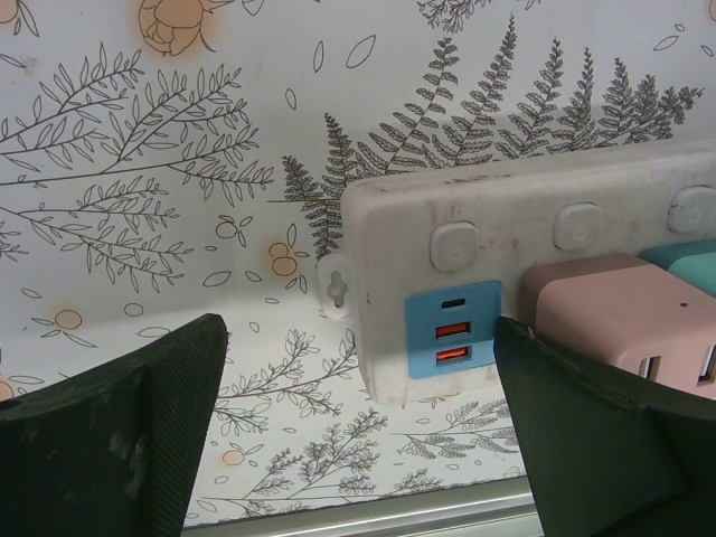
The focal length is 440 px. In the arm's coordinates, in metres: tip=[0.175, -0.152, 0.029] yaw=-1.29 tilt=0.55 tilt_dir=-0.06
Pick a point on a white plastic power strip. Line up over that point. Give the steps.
White plastic power strip: at (512, 200)
Where the gripper would land: (357, 324)
Offset right in the picture ≈ 0.046 m
Offset up in the picture ≈ 0.042 m
Picture right, in the arm's axes = (cos(yaw), sin(yaw)) = (cos(-1.29), sin(-1.29)) = (0.277, -0.961)
Picture up, in the arm's axes = (-sin(yaw), cos(yaw)) = (0.961, 0.277)
Move = offset right × picture right + offset up × picture up = 0.046 × (0.277, -0.961) + 0.042 × (0.961, 0.277) = (0.053, -0.033) m
Target = tip + move = (0.175, -0.152) + (0.053, -0.033) = (0.228, -0.185) m
Length of the move = √(0.053² + (-0.033)²) = 0.062 m
Lined up to begin with (within 0.02 m)? 0.062 ≥ 0.02, so no
